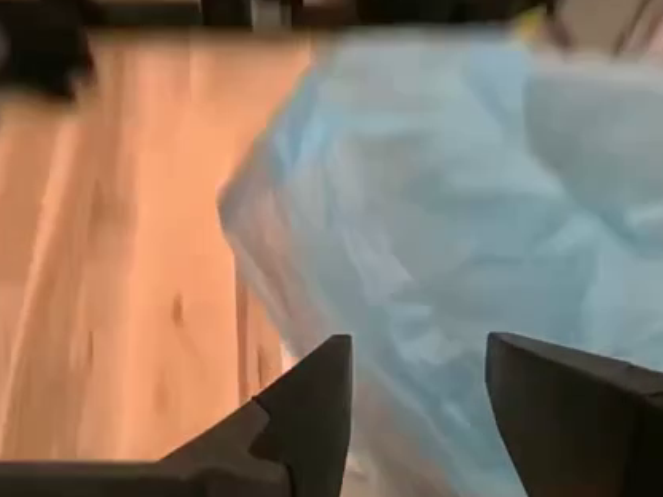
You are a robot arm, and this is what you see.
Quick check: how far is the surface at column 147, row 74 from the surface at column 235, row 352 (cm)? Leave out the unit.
37.3
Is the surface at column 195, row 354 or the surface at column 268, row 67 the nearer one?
surface at column 195, row 354
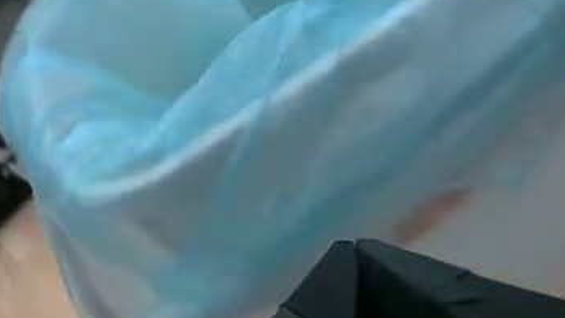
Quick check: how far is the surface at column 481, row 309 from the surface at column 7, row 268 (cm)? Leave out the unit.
67.8
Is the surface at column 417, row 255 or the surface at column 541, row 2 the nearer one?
surface at column 417, row 255
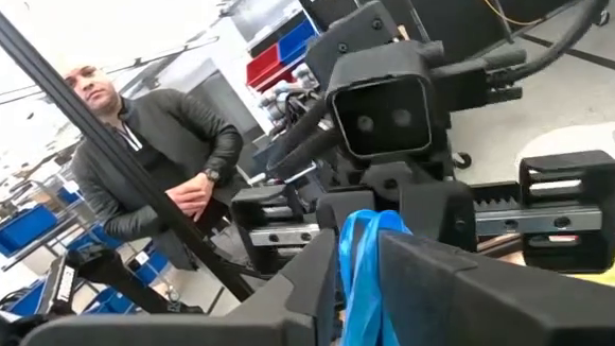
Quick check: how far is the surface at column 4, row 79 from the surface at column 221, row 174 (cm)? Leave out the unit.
373.9
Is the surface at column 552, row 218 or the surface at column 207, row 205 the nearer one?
surface at column 552, row 218
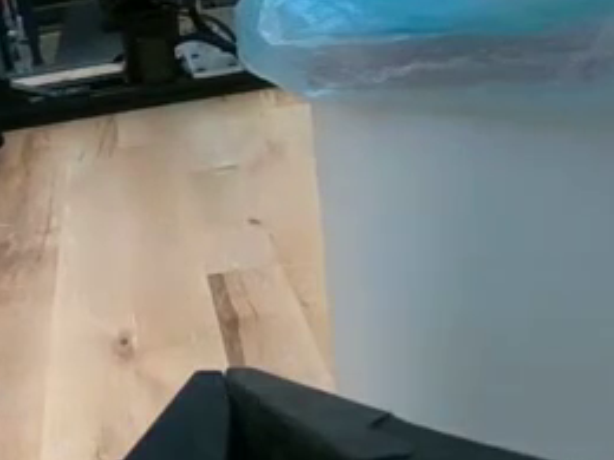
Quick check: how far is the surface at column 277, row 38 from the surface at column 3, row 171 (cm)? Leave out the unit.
50.6
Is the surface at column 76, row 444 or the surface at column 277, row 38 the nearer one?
surface at column 277, row 38
